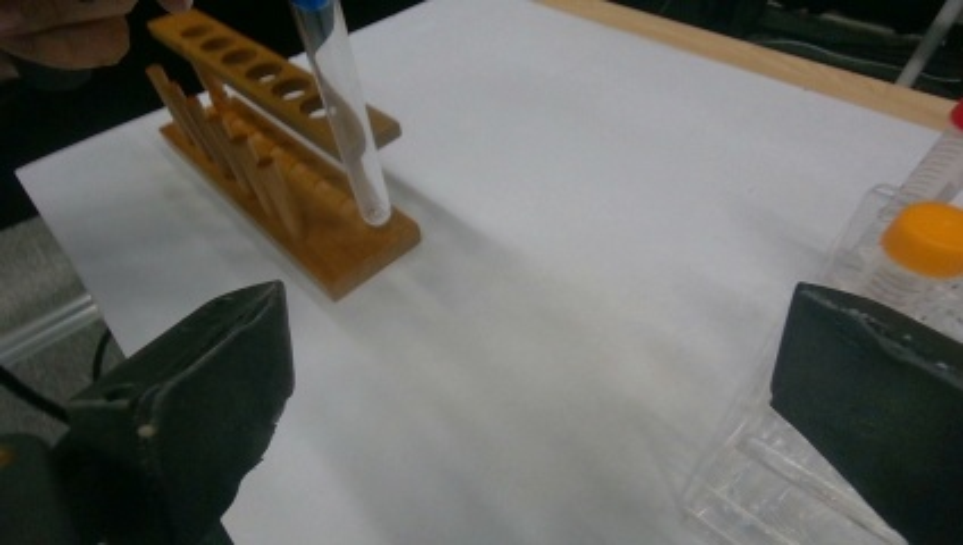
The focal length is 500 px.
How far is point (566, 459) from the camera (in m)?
0.22
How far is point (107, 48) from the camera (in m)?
0.18
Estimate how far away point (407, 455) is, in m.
0.22
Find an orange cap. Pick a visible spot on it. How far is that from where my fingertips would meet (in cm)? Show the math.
Where the fingertips would meet: at (519, 300), depth ≈ 11.2 cm
Orange cap: at (920, 241), depth ≈ 13.4 cm
Forward = object depth - fingertip depth = 13.4 - 11.2 = 2.2 cm
Right of the fingertips ≈ 11.2 cm
Down from the fingertips ≈ -1.5 cm
Straight-line distance = √(forward² + right² + down²) = √(2.2² + 11.2² + (-1.5)²) = 11.5 cm
